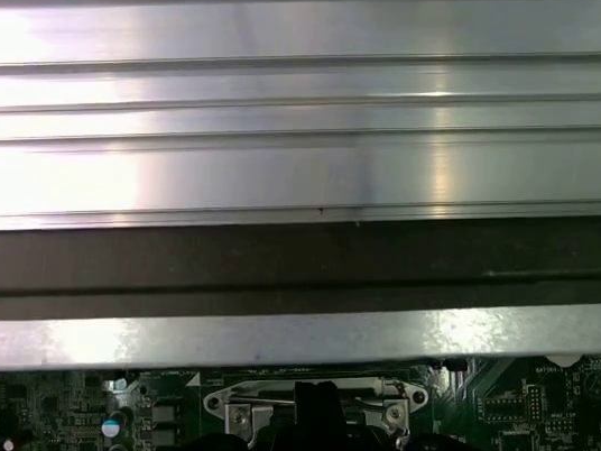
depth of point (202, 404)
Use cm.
20.2 centimeters.

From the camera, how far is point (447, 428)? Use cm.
20.5 centimeters.

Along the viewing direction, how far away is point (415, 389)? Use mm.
204 millimeters.

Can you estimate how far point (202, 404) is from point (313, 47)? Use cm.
18.8 centimeters.

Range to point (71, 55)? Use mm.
232 millimeters.

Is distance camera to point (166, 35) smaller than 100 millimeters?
No.

